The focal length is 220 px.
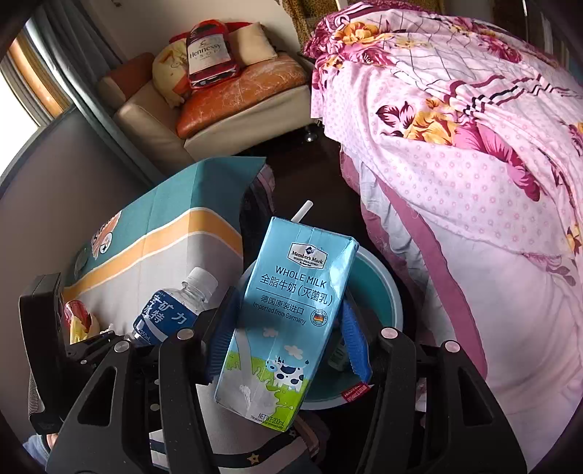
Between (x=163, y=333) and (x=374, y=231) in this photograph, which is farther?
(x=374, y=231)

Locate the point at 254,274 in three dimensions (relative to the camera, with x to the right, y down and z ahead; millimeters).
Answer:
(-17, 20, 112)

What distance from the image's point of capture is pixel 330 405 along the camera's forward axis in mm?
201

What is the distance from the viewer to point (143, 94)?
76.3 centimetres

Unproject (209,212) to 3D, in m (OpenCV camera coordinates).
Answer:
(-0.131, -0.038, 0.358)

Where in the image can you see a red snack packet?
[75,317]

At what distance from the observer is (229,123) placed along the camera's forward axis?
87.4 centimetres

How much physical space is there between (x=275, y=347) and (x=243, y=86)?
103.4cm

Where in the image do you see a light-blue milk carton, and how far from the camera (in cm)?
[288,314], 10.6 cm

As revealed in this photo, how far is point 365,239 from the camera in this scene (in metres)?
0.806

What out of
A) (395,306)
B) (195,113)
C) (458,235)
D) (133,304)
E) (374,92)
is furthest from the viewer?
(195,113)

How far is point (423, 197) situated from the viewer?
0.719 ft

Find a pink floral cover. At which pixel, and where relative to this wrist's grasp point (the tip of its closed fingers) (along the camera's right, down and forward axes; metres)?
(474, 182), offset (0.169, -0.084, 0.019)

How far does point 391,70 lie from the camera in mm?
262

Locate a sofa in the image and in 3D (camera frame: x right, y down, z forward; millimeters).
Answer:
(219,102), at (-303, -583, 829)

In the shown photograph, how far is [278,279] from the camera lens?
109mm

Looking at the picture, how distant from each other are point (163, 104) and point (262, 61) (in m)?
0.576

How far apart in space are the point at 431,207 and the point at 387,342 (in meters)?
0.196

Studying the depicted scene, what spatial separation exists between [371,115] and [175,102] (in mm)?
1182

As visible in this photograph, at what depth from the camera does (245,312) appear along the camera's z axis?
0.359 feet

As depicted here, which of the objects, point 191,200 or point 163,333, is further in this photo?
point 191,200
